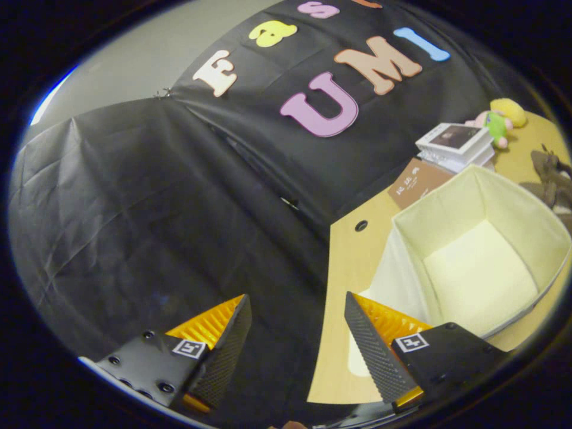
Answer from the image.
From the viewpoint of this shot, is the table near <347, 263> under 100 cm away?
yes
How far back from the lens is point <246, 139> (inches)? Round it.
I'd say 35 in.
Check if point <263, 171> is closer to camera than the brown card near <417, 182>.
no
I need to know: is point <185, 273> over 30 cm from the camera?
yes
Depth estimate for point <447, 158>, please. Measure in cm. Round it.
Approximately 40 cm.
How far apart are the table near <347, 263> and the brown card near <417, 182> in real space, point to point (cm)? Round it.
Best guess: 37 cm.
